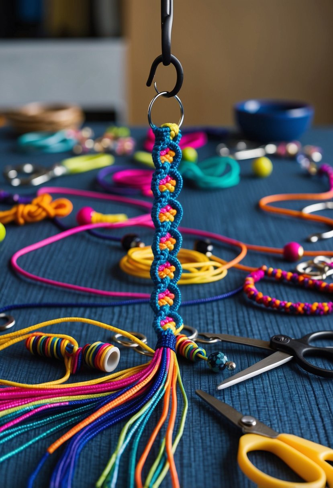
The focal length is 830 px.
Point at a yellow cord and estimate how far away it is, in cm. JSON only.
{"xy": [187, 260], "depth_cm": 82.7}
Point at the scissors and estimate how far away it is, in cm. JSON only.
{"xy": [54, 169], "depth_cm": 106.1}
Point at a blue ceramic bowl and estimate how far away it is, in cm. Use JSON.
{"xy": [273, 119], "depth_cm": 116.7}
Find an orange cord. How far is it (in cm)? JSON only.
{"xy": [101, 412], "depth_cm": 61.1}
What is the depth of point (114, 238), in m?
0.881
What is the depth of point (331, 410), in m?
0.628
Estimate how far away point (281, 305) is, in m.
0.737
